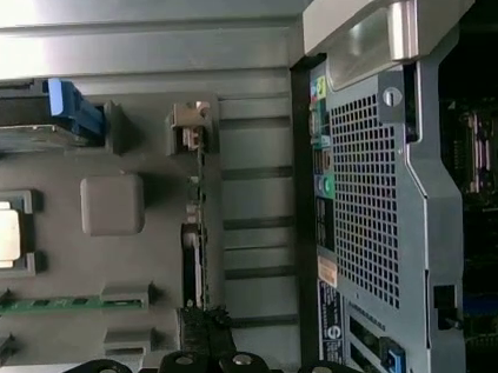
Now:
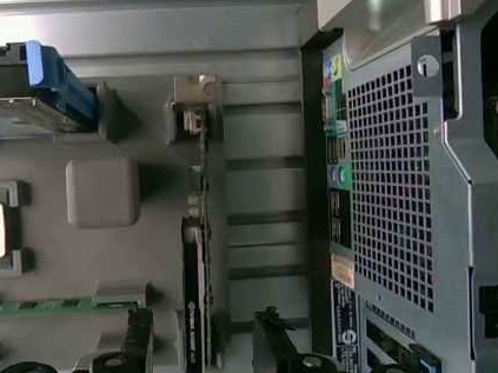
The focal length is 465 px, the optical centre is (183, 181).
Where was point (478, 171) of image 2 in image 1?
[433, 187]
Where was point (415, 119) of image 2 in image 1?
[384, 140]
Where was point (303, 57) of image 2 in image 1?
[292, 76]
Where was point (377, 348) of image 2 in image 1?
[358, 342]
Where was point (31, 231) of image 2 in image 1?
[43, 235]
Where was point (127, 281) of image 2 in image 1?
[131, 282]
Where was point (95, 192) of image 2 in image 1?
[106, 205]
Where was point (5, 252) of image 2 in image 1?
[20, 255]
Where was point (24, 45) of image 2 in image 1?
[46, 80]
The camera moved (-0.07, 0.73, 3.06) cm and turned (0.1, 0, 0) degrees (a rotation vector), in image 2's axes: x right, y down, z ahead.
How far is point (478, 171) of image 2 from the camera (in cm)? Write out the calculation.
In image 1: (433, 187)
Lens distortion: small
Without the rotation = (433, 187) rotated by (-0.1, 0, 0) degrees = (433, 188)
Parallax in x = 433 - 478 = -45 px
Pixels from centre = 433 - 183 = 250 px
Depth = (focal length * move right - pixels from centre * move ahead) / parallax = (465 * (-0.07) - 250 * 3.06) / (-45) = (-32.55 - 765) / (-45) = -797.55 / (-45) = 17.7 cm
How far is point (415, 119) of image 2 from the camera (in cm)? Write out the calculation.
In image 1: (384, 140)
Lens distortion: small
Without the rotation = (384, 140) rotated by (-0.1, 0, 0) degrees = (384, 141)
Parallax in x = 384 - 415 = -31 px
Pixels from centre = 384 - 183 = 201 px
Depth = (focal length * move right - pixels from centre * move ahead) / parallax = (465 * (-0.07) - 201 * 3.06) / (-31) = (-32.55 - 615.06) / (-31) = -647.61 / (-31) = 20.9 cm
